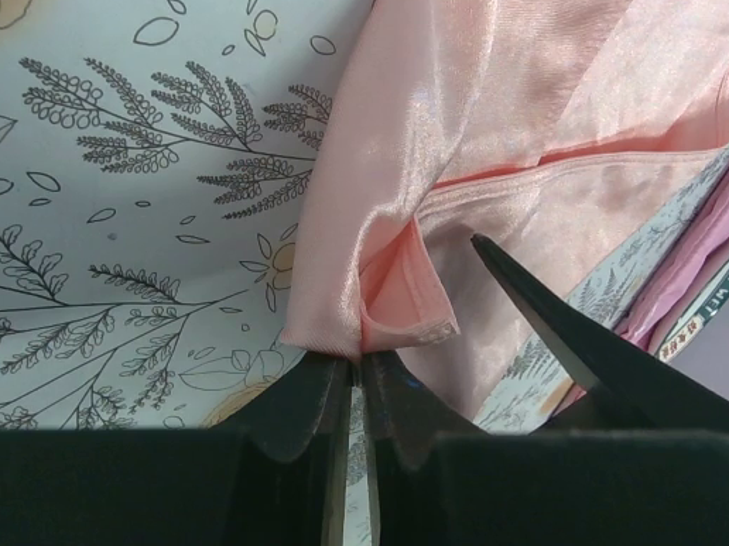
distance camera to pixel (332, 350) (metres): 0.116
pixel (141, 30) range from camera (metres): 0.101
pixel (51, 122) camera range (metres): 0.101
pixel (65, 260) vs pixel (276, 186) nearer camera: pixel (65, 260)
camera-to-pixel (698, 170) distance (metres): 0.302
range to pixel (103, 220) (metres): 0.119
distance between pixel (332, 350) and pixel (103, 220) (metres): 0.057
